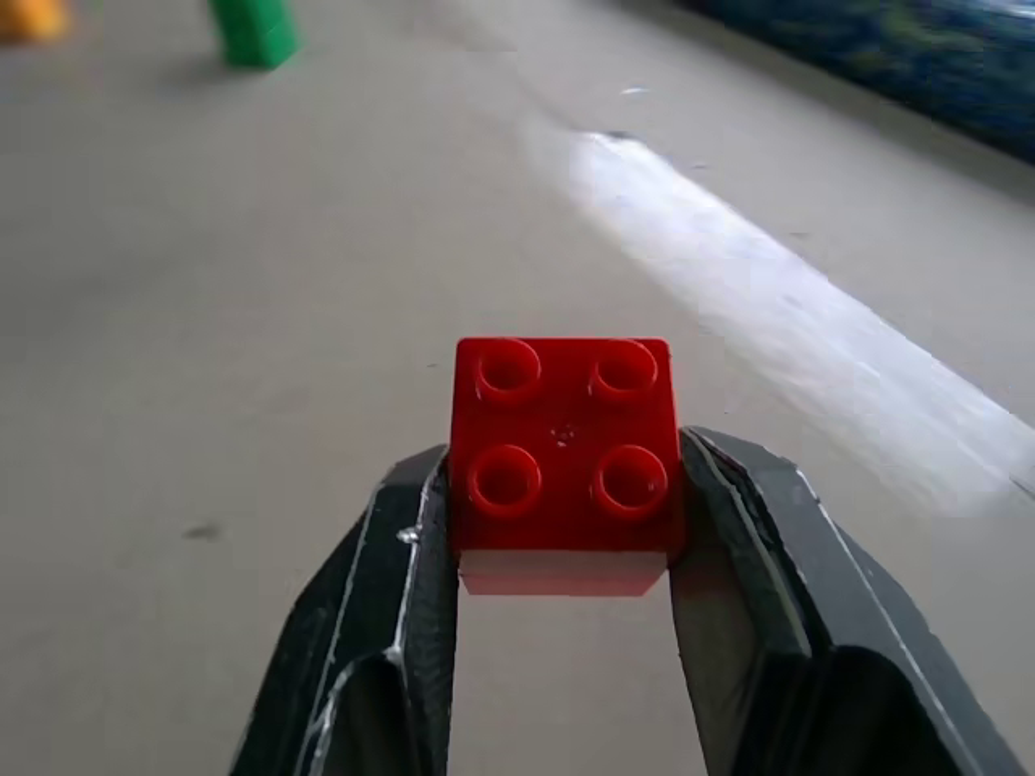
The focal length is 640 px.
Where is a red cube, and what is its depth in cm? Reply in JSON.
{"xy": [566, 461], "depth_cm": 8.6}
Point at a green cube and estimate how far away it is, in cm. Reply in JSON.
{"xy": [254, 31], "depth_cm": 32.0}
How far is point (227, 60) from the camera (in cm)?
33.7
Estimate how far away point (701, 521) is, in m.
0.076
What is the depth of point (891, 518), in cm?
15.8
